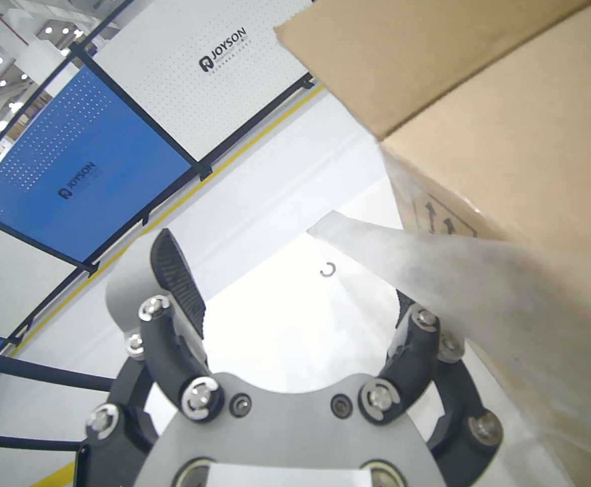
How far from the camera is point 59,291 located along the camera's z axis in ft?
7.123

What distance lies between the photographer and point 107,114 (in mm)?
1577

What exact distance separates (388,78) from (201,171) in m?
2.260

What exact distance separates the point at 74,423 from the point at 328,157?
2.072m

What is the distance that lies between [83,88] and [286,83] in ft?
4.718

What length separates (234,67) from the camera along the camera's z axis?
1.696 metres

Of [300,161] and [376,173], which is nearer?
[376,173]

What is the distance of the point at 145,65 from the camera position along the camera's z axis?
149.3 cm

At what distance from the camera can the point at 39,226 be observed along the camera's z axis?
6.020 ft

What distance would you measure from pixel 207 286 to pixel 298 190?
0.740 meters

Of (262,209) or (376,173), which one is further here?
(262,209)

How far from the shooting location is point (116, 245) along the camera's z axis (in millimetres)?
2223

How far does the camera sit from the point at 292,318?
26.2 cm

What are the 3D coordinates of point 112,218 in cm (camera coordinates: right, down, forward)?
(-165.1, -22.5, 206.6)

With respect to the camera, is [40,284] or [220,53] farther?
[40,284]

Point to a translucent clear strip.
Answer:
[416,274]

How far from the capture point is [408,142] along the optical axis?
0.296 ft

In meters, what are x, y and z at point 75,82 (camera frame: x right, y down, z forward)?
(-1.429, -1.048, 1.395)
